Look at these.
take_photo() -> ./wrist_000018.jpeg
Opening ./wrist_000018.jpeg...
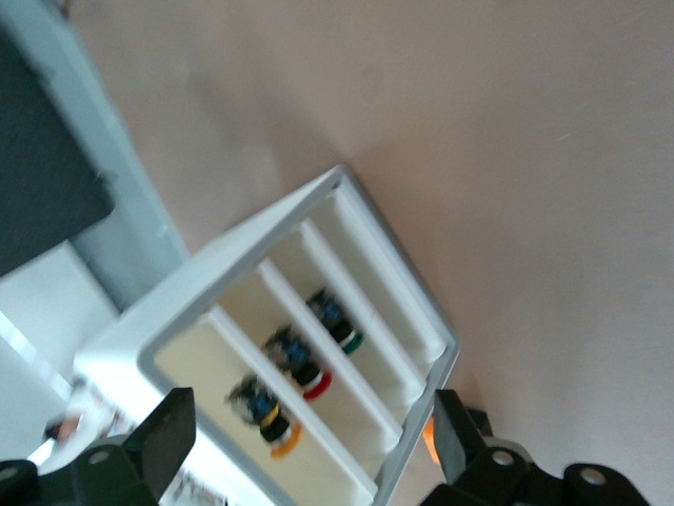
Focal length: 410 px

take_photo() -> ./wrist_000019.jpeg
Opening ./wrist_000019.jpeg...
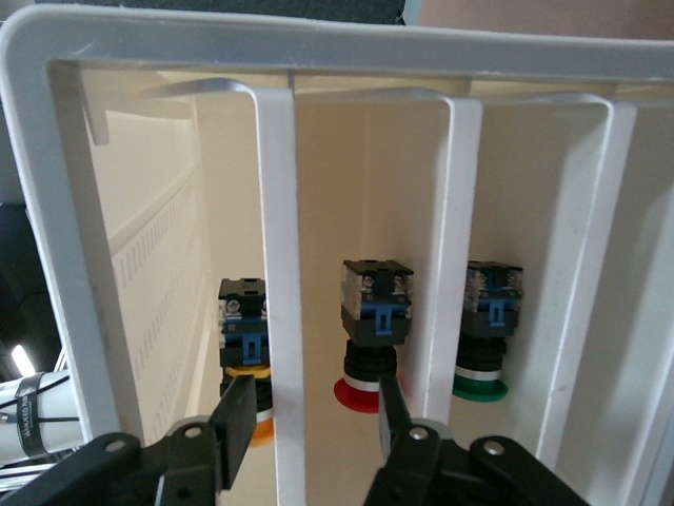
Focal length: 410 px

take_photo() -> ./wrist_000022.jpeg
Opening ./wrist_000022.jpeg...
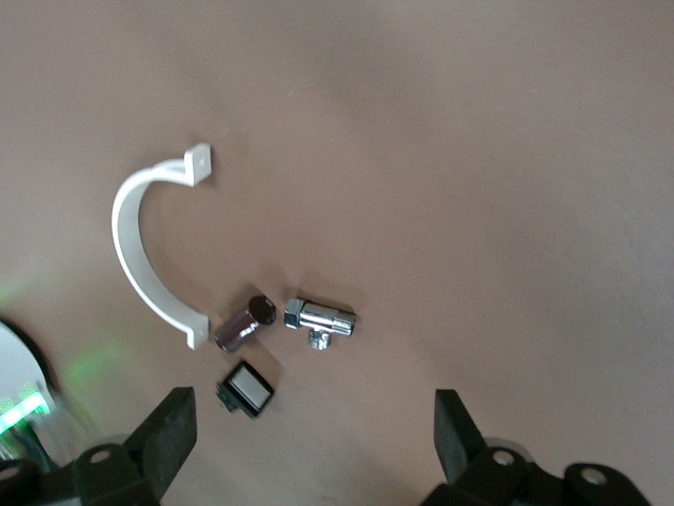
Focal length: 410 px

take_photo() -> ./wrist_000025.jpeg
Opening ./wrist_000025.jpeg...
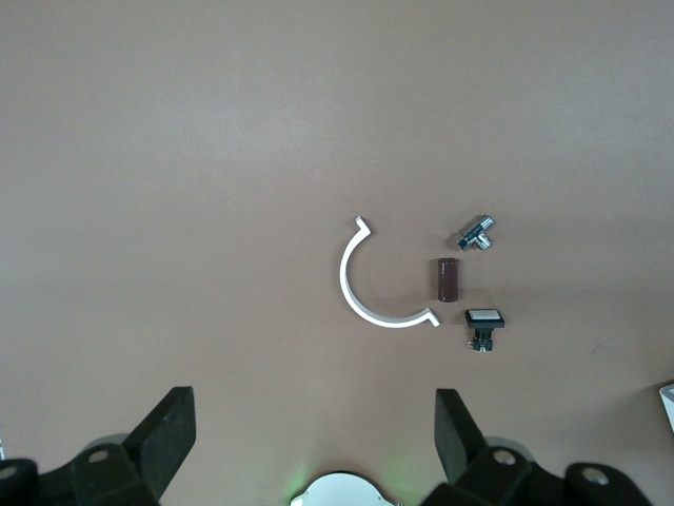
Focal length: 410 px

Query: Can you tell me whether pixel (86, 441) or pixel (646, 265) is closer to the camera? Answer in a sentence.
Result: Pixel (646, 265) sits closer.
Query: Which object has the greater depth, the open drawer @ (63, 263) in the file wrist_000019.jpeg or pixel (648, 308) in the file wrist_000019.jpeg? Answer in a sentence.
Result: Pixel (648, 308) in the file wrist_000019.jpeg is the more distant one.
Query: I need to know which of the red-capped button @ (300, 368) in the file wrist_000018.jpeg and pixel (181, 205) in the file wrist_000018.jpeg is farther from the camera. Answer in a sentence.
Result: Pixel (181, 205) in the file wrist_000018.jpeg is farther.
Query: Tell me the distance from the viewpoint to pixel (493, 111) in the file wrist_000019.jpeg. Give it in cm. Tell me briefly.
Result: Somewhere near 22.5 centimeters.
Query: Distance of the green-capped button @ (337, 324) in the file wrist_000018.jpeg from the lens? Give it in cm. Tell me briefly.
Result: Close to 47.9 centimeters.
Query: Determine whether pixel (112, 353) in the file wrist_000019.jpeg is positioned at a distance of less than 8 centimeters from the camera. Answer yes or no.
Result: no
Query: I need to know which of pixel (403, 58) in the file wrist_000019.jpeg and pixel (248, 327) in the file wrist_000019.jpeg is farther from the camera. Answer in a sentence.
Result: That would be pixel (248, 327) in the file wrist_000019.jpeg.
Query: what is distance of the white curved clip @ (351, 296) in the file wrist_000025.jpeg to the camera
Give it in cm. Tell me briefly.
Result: Approximately 61.8 centimeters.
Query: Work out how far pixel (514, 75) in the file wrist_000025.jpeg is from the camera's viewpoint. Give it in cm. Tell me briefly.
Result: Estimated at 54.9 centimeters.
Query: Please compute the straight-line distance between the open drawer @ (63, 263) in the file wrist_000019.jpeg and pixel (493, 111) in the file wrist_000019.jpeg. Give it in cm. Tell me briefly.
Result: Looks like 21.4 centimeters.
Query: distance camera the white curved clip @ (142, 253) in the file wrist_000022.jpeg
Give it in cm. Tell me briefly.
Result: Approximately 40.0 centimeters.
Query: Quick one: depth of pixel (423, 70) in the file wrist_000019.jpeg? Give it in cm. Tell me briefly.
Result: About 12.6 centimeters.
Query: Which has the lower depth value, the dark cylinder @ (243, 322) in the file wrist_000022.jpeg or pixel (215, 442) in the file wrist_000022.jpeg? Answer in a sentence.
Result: The dark cylinder @ (243, 322) in the file wrist_000022.jpeg is closer to the camera.
